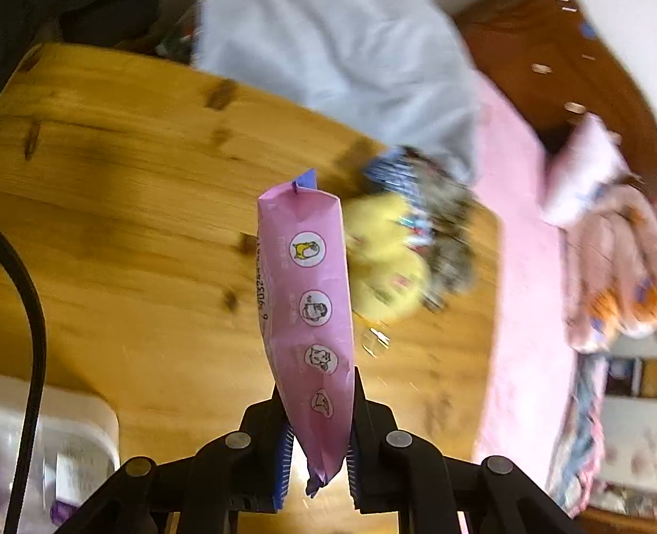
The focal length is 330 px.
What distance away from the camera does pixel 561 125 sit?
800 mm

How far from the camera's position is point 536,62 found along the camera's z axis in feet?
1.99

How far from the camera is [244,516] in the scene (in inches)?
10.53

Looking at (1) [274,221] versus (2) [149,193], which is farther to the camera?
(2) [149,193]

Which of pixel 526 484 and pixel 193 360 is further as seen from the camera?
pixel 193 360

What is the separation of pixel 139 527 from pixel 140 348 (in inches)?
9.33

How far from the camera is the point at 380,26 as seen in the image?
48.9 cm

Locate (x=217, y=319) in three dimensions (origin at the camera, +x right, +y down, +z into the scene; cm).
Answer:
(-10.4, 4.7, 28.9)

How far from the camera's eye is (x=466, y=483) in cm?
6.0

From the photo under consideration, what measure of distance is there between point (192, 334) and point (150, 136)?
192 mm

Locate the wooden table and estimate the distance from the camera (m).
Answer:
(112, 234), 0.235 m

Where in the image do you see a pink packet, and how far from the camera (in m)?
(305, 304), 0.084 m

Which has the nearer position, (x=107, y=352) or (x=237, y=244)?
(x=107, y=352)

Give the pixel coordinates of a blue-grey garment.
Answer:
[337, 43]

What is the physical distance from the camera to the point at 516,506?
4.6 cm

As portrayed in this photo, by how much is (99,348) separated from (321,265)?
0.795ft

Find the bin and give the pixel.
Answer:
(48,406)

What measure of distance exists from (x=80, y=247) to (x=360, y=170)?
33.5 centimetres

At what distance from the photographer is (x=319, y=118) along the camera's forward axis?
38.0cm

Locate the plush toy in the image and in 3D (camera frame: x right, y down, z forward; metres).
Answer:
(384, 256), at (0.052, -0.010, 0.298)

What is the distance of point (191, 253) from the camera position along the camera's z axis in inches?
10.99

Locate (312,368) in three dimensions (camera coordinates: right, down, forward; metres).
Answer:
(-0.004, 0.027, 0.083)

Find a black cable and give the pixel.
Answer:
(28, 309)
